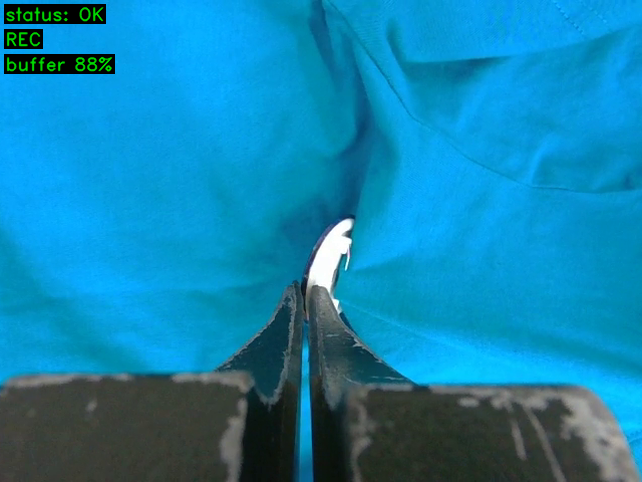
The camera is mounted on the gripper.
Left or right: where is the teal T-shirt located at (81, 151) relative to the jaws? left
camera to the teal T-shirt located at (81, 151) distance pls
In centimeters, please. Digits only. 15.2
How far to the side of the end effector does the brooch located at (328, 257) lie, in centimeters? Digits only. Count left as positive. -0.8
